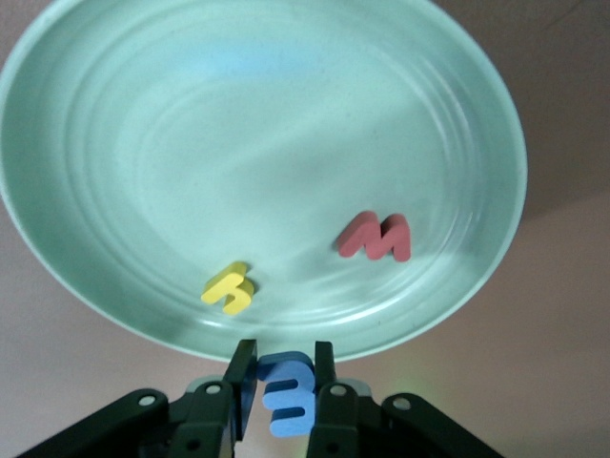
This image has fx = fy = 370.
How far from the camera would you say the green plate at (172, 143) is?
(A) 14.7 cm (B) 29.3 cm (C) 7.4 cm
(A) 14.7 cm

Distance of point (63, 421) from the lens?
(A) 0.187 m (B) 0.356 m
(B) 0.356 m

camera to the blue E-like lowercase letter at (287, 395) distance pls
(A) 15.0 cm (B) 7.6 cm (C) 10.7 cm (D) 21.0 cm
(A) 15.0 cm

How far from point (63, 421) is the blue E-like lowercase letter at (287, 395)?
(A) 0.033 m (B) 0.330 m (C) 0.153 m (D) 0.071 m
(B) 0.330 m

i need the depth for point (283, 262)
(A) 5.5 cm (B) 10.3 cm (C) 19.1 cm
(C) 19.1 cm

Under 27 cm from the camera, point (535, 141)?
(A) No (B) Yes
(B) Yes

